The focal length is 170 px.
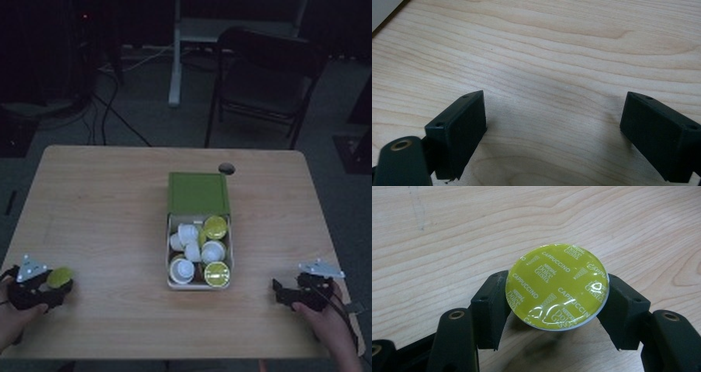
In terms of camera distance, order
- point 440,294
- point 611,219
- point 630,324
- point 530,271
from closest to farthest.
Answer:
point 630,324
point 530,271
point 440,294
point 611,219

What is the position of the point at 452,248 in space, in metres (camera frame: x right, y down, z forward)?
(-0.071, -0.026, 0.141)

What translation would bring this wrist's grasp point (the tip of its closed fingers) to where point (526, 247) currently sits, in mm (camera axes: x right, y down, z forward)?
(-19, -35, 31)

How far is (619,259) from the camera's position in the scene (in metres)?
0.144

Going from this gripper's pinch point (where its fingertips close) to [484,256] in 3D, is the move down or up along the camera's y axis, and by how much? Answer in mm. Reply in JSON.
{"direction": "up", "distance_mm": 26}

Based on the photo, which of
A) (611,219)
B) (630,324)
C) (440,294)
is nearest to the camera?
(630,324)

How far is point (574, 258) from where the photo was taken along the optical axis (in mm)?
94

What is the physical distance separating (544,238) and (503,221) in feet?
0.138

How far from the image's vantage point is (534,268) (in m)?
0.095

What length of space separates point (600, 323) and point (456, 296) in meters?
0.105

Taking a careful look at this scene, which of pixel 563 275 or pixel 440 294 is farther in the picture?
pixel 440 294

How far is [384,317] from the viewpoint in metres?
0.113

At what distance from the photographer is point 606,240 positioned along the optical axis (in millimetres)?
153

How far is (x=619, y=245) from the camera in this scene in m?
0.151

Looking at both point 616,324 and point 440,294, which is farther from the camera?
point 440,294

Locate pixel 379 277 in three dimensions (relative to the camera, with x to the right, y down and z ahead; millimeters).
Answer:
(-118, -1, 126)

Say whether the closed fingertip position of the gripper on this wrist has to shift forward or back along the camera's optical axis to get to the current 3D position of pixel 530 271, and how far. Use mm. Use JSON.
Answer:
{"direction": "back", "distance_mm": 19}

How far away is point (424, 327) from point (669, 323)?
0.441 feet

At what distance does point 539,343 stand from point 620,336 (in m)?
0.052

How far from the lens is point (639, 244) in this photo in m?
0.153

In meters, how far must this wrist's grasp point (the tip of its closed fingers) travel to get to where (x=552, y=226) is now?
0.072

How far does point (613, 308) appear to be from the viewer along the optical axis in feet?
0.271

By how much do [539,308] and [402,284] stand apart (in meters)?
0.110

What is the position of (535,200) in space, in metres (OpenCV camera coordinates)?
(0.000, -0.081, 0.173)

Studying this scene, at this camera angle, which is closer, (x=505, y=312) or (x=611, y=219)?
(x=505, y=312)

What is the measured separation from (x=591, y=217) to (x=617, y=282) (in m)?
0.100

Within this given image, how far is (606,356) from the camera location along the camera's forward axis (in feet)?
0.358
